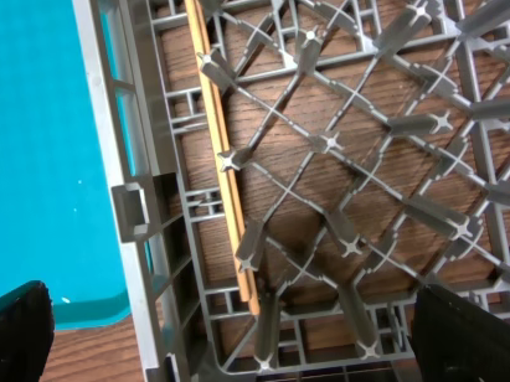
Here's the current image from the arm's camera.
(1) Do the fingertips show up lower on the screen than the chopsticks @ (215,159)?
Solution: yes
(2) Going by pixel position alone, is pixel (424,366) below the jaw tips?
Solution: yes
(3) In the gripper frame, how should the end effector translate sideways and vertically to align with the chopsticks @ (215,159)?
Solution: 12 millimetres left, 46 millimetres down
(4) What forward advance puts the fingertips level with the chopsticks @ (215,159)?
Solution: ~182 millimetres
